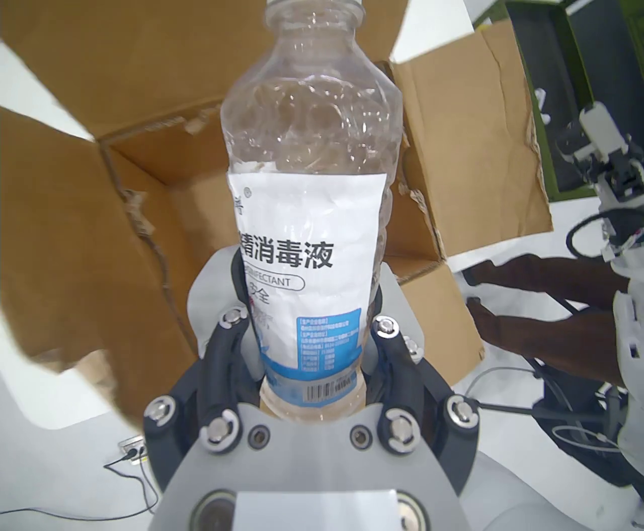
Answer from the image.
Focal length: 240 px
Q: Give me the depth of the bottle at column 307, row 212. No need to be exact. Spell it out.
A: seven centimetres
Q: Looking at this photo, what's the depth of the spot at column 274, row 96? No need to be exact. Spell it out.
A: six centimetres
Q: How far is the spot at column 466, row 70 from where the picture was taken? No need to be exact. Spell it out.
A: twenty-four centimetres
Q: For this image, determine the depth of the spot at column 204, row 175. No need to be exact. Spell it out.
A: thirty-six centimetres
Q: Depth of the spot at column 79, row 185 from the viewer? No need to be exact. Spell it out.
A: seventeen centimetres
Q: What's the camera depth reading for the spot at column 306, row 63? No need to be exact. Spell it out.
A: six centimetres
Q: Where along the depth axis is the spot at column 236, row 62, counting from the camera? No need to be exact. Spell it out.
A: nineteen centimetres
